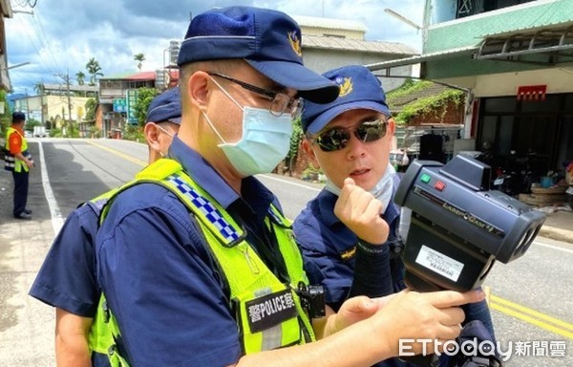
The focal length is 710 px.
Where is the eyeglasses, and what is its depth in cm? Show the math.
Position in the image: (273, 97)
Edges: (206, 72), (300, 112)
Size in pixels = √((300 − 206)² + (112 − 72)²) = 102 px
Actual size ≈ 16.3 cm
Distance = focal length × actual size / size in pixels = 710 × 16.3 / 102 = 113.5 cm
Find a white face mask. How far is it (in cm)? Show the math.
Position in the image: (257, 140)
Edges: (214, 79), (266, 172)
Size in pixels = √((266 − 214)² + (172 − 79)²) = 107 px
Actual size ≈ 17.0 cm
Distance = focal length × actual size / size in pixels = 710 × 17.0 / 107 = 112.8 cm
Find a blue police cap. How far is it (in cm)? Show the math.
Position in the image: (256, 47)
Edges: (191, 20), (336, 87)
Size in pixels = √((336 − 191)² + (87 − 20)²) = 160 px
Actual size ≈ 23.5 cm
Distance = focal length × actual size / size in pixels = 710 × 23.5 / 160 = 104.3 cm
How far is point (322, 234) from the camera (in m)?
1.311
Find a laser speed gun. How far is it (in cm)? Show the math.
Position in the image: (459, 224)
Edges: (396, 193), (522, 254)
Size in pixels = √((522 − 396)² + (254 − 193)²) = 140 px
Actual size ≈ 18.7 cm
Distance = focal length × actual size / size in pixels = 710 × 18.7 / 140 = 94.8 cm
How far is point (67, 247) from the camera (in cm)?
130.0
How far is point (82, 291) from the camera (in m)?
1.287
